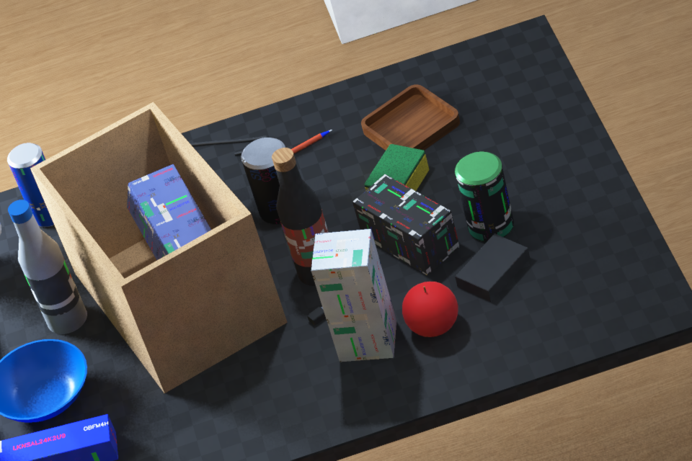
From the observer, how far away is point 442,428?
145.93 inches

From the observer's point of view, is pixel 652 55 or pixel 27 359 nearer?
pixel 27 359

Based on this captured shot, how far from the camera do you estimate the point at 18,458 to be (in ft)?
9.498

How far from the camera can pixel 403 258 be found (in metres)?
3.057

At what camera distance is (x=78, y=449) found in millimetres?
2887

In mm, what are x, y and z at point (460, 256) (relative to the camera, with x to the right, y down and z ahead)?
(163, 37, 3048)

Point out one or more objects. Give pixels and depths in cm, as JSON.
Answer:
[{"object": "can", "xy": [484, 195], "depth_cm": 298.8}, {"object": "plug", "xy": [316, 315], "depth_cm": 300.7}]

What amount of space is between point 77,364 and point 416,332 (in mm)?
483

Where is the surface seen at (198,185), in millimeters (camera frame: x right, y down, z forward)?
(-208, -64, 3041)

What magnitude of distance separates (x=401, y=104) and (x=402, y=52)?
1.142 metres

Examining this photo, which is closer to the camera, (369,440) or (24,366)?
(369,440)

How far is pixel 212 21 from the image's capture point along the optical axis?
4626 mm

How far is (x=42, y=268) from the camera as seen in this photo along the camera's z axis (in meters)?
3.006

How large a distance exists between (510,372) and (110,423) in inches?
21.52

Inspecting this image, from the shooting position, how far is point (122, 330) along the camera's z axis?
3.039 metres

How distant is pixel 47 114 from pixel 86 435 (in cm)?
172.4

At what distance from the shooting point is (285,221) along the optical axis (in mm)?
2983

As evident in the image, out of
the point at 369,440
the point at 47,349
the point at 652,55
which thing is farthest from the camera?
the point at 652,55
